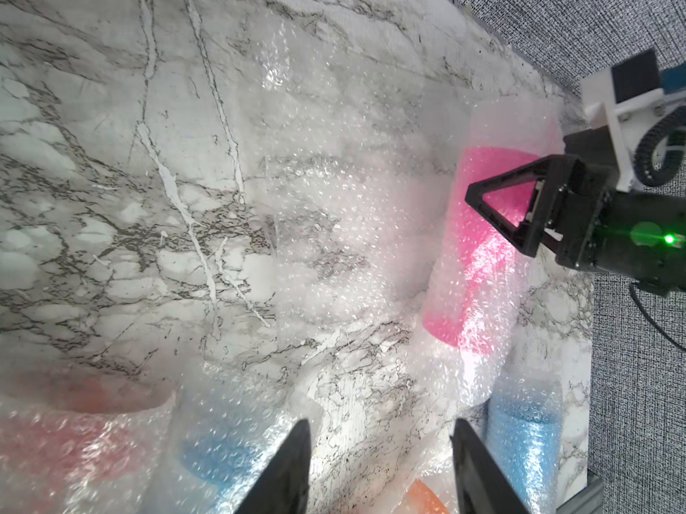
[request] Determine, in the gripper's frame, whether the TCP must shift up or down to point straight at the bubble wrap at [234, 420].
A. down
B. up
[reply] A
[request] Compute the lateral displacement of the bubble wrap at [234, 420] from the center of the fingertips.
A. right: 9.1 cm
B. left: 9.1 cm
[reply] B
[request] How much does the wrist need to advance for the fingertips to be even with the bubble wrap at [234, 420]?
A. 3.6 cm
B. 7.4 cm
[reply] B
